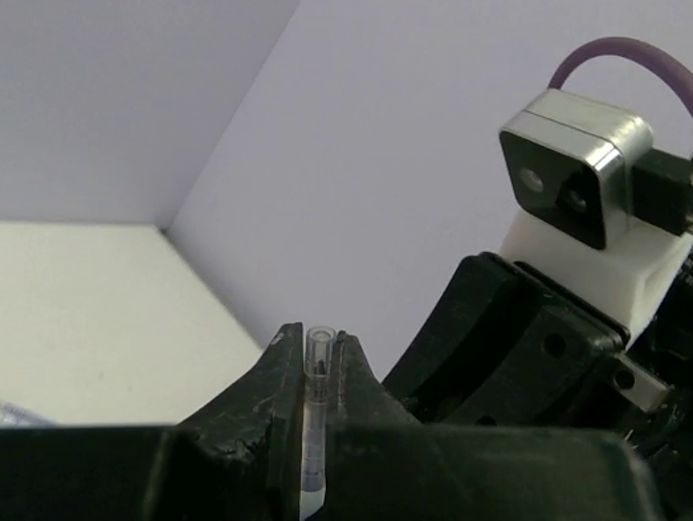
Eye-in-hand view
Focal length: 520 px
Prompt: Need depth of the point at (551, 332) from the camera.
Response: 0.155 metres.

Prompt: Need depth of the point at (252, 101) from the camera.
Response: 0.909 metres.

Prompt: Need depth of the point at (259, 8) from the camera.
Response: 0.802 metres.

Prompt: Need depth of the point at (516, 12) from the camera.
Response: 0.698 metres.

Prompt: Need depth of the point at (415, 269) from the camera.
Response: 0.783 metres.

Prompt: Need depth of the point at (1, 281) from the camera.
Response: 0.620 metres.

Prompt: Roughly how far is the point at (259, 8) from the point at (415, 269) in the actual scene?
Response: 0.461 metres.

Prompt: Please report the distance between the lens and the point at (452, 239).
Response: 0.753 metres.

